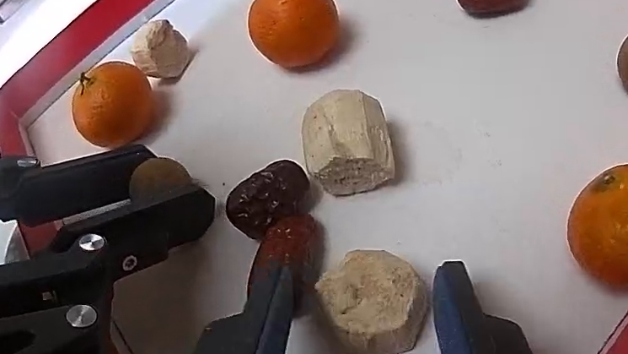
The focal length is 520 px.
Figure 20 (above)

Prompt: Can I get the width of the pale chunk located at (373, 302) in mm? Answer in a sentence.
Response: The physical width of the pale chunk located at (373, 302) comes out to 26 mm.

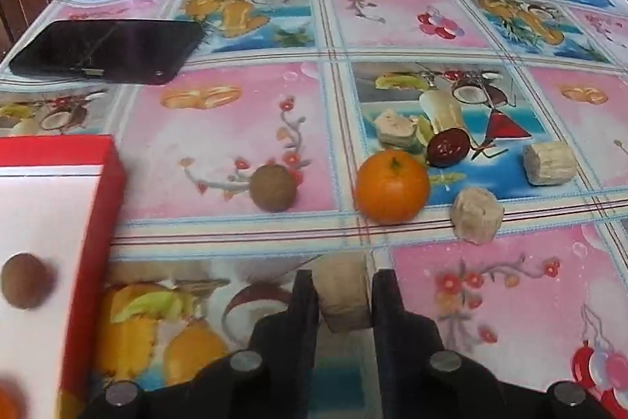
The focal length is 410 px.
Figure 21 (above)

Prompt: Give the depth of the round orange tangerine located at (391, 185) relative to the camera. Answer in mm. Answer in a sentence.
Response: Looking through the camera, the round orange tangerine located at (391, 185) is about 179 mm away.

